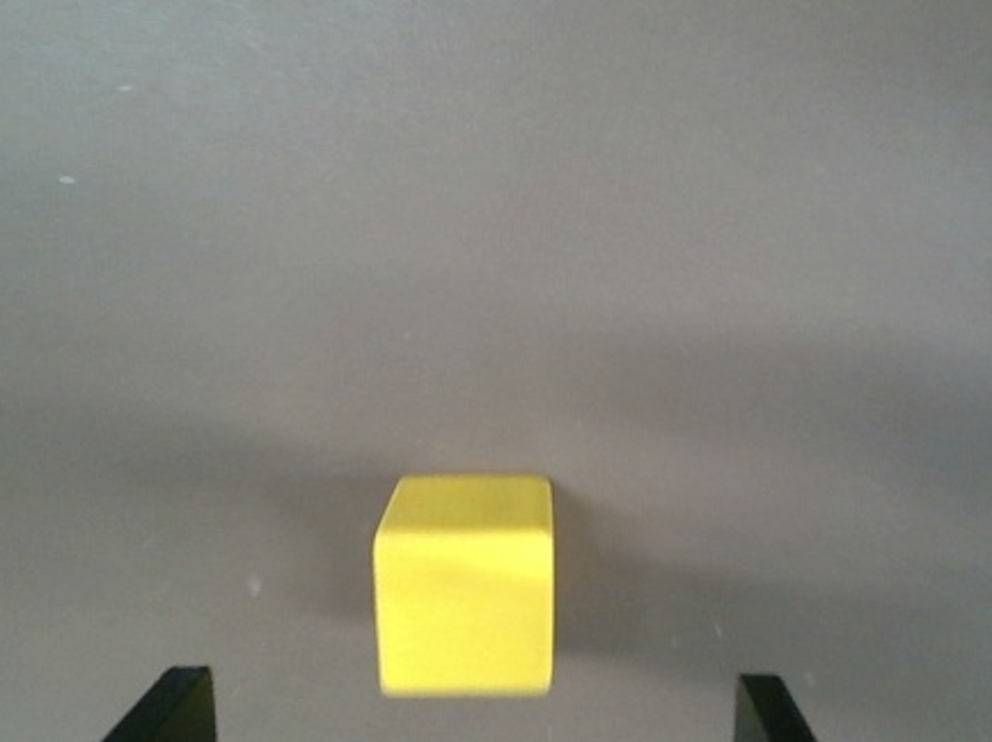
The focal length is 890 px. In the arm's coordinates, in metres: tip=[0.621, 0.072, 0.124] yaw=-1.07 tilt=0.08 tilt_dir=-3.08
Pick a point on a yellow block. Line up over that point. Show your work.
Yellow block: at (461, 546)
Spot straight below the gripper: (508, 536)
Offset right in the image ~ -0.013 m
Offset up in the image ~ -0.002 m
Image right, in the arm's axes = (cos(yaw), sin(yaw)) = (cos(-1.07), sin(-1.07)) = (0.480, -0.877)
Image up, in the arm's axes = (-sin(yaw), cos(yaw)) = (0.877, 0.480)
Move = offset right * image right + offset up * image up = -0.013 * (0.480, -0.877) + (-0.002) * (0.877, 0.480) = (-0.008, 0.010) m
New position = tip + move = (0.621, 0.072) + (-0.008, 0.010) = (0.613, 0.082) m
Length of the move = sqrt((-0.008)**2 + 0.010**2) = 0.013 m
Lined up before moving (within 0.02 m)? 0.013 < 0.02, so yes
